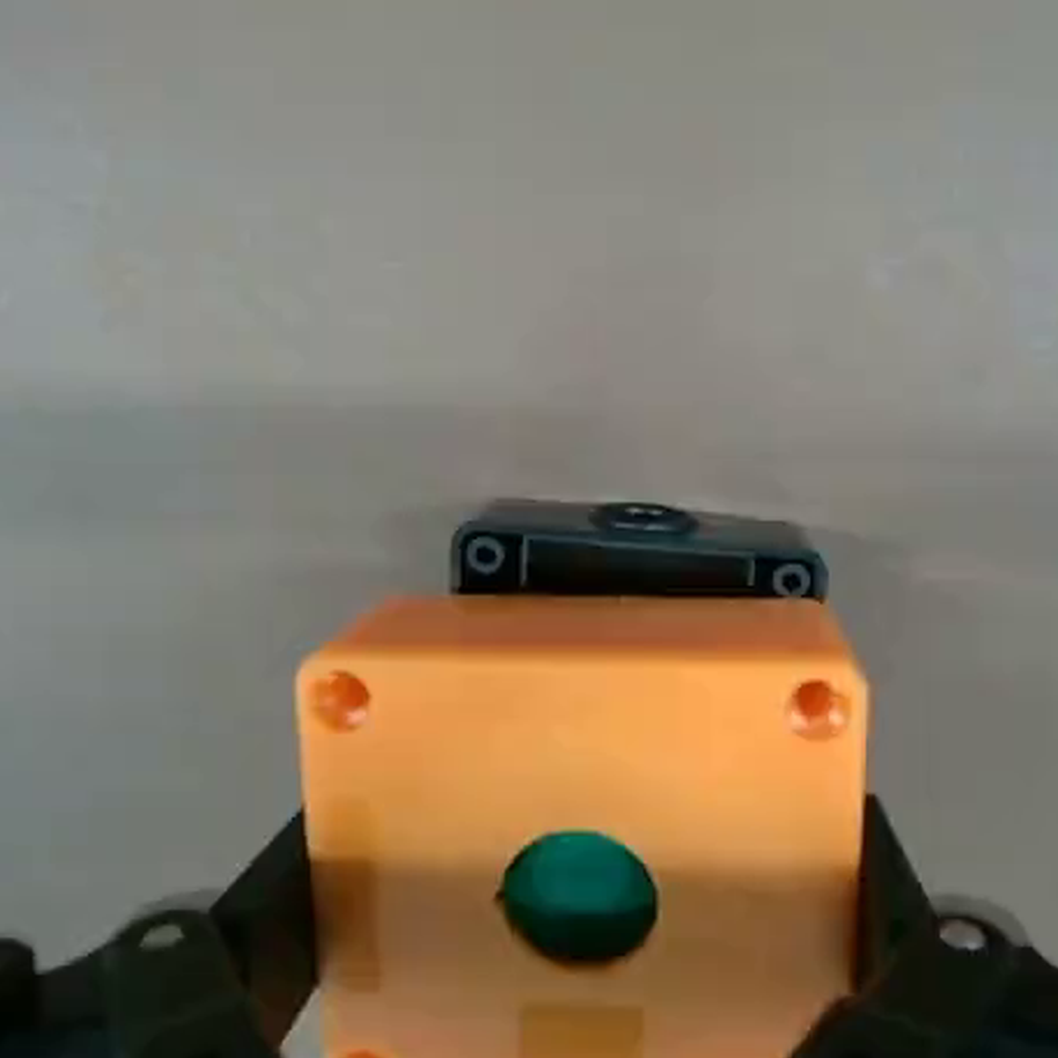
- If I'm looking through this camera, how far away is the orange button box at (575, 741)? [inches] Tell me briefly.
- The range from the camera to the orange button box at (575, 741) is 4.8 in.
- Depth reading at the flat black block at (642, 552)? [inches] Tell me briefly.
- The estimated depth of the flat black block at (642, 552) from the camera is 6.5 in.
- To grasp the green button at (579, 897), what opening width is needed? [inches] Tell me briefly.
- For the green button at (579, 897), the width is 0.8 in.
